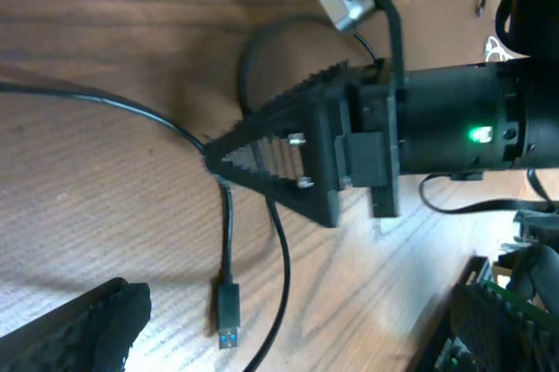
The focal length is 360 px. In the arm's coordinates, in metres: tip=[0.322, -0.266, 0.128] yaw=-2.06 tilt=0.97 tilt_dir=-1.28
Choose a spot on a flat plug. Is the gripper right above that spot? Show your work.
Flat plug: pixel (227, 309)
Spot straight below the gripper: (116, 264)
Error right in the picture ≈ 0.067 m
Error up in the picture ≈ -0.031 m
Picture right, in the arm's axes = (cos(yaw), sin(yaw)) = (cos(-2.06), sin(-2.06)) = (-0.470, -0.883)
Picture up, in the arm's axes = (-sin(yaw), cos(yaw)) = (0.883, -0.470)
Move = error right * picture right + error up * picture up = 0.067 * (-0.470, -0.883) + (-0.031) * (0.883, -0.470) = (-0.059, -0.045) m
Target = tip + move = (0.322, -0.266) + (-0.059, -0.045) = (0.263, -0.311) m
Length of the move = sqrt((-0.059)^2 + (-0.045)^2) = 0.074 m
Lined up (within 0.02 m)? 0.074 >= 0.02, so no
